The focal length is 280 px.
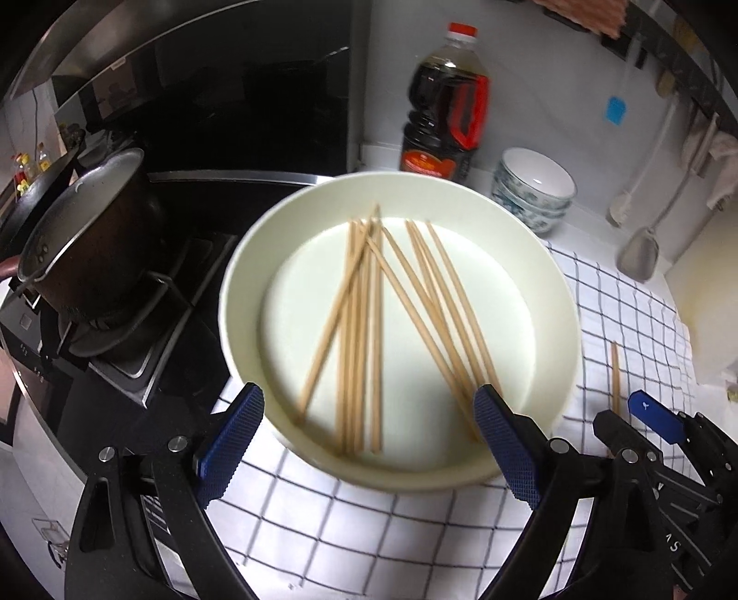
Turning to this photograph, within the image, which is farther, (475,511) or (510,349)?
(510,349)

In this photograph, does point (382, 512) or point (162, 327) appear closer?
point (382, 512)

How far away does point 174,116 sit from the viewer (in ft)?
1.021

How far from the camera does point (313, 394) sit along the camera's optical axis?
207 mm

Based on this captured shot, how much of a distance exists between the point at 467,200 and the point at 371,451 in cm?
25.9

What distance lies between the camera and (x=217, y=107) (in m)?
0.300

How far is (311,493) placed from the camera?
183mm

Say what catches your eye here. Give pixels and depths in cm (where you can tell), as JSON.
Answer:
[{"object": "pot", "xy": [88, 240]}, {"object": "wide white bowl", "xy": [240, 300], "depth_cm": 20.7}, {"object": "dark sauce bottle", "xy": [443, 106], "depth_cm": 25.2}]

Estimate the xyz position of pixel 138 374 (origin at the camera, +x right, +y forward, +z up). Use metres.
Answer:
(-0.240, 0.216, -0.068)

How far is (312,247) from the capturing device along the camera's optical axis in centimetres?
28.6

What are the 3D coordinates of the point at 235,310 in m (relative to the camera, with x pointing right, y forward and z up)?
(-0.099, 0.193, -0.001)

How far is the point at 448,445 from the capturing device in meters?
0.192

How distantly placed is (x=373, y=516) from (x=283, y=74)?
1.571 feet

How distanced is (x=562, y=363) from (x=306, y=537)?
9.66 inches

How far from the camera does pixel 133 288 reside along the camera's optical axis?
0.690ft

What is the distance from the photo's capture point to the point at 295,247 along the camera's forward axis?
27.8 cm

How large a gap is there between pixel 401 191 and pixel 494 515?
1.089 ft

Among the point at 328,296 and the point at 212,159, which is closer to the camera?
the point at 328,296
